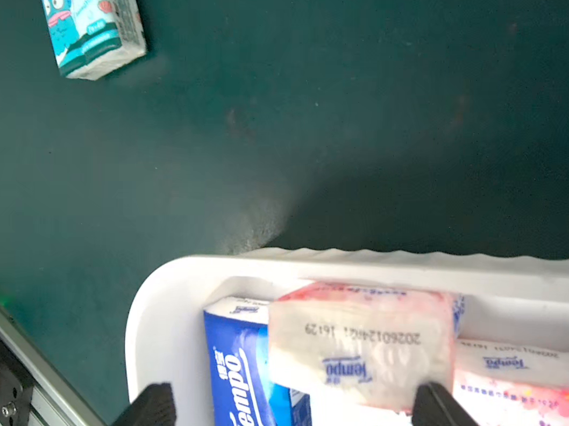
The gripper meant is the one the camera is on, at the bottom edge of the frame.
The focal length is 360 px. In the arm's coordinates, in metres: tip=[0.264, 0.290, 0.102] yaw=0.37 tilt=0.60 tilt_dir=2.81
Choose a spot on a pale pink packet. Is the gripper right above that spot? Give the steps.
Pale pink packet: pixel (361, 341)
Spot straight below the gripper: (322, 379)
Error right in the picture ≈ 0.012 m
Error up in the picture ≈ 0.014 m
Picture right, in the arm's axes = (cos(yaw), sin(yaw)) = (cos(0.37), sin(0.37)) = (0.932, 0.362)
Picture up, in the arm's axes = (-sin(yaw), cos(yaw)) = (-0.362, 0.932)
Move = error right × picture right + error up × picture up = 0.012 × (0.932, 0.362) + 0.014 × (-0.362, 0.932) = (0.006, 0.017) m
Goal = tip + move = (0.264, 0.290) + (0.006, 0.017) = (0.270, 0.307) m
Length of the move = √(0.006² + 0.017²) = 0.018 m
Lined up (within 0.02 m)? 0.018 < 0.02, so yes
